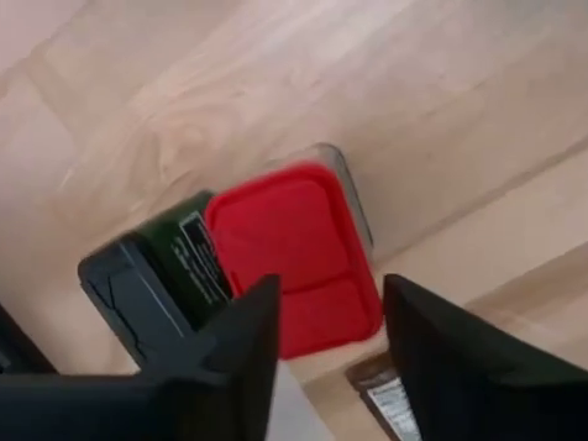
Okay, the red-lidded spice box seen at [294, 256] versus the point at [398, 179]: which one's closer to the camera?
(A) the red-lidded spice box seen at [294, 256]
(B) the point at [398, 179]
(A)

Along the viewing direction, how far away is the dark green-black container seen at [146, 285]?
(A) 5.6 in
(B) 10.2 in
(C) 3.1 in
(A)

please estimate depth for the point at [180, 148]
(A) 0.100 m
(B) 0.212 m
(B)

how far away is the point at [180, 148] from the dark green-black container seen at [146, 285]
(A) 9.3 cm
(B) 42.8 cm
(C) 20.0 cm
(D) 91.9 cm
(A)

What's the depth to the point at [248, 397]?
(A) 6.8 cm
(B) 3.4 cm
(A)

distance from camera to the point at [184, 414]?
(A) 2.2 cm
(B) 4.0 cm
(B)

